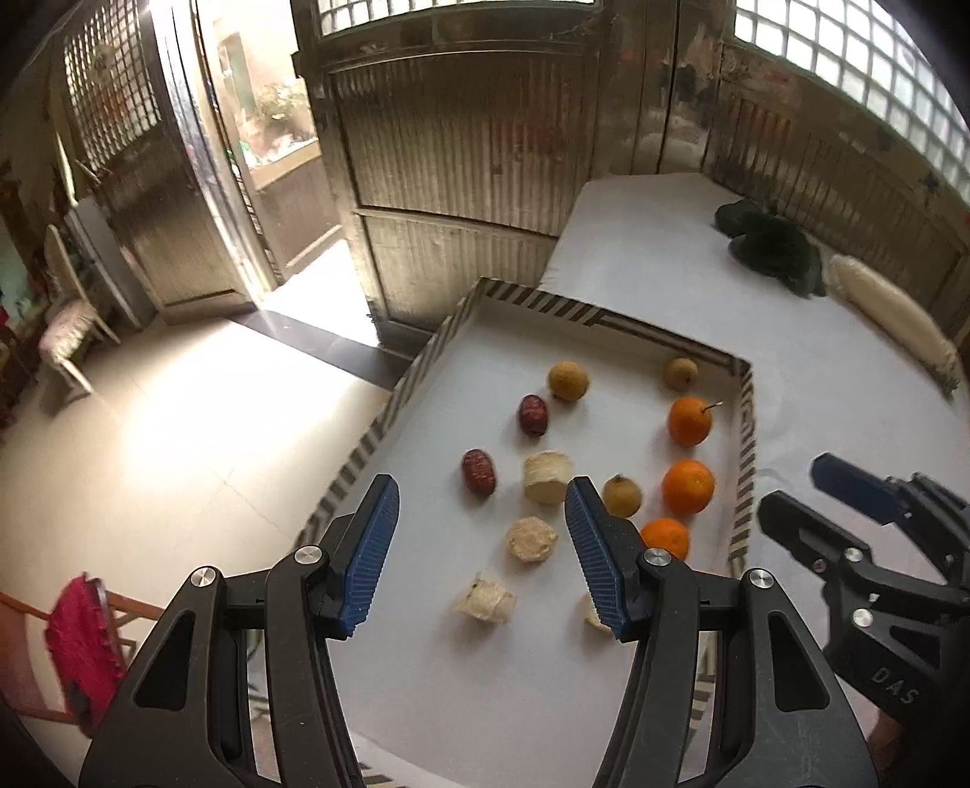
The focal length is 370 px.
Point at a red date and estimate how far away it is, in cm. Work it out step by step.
Position in the image: (476, 464)
Edges: (473, 449), (485, 496)
Apparent span = sqrt((485 - 473)^2 + (496 - 449)^2) = 49 px
Real span ≈ 2.9 cm
Distance = focal length * real span / apparent span = 370 * 2.9 / 49 = 21.9 cm
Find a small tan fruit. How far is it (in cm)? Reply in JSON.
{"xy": [621, 493], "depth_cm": 19.5}
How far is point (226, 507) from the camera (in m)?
1.01
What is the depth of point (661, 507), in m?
0.21
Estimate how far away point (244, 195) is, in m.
1.25
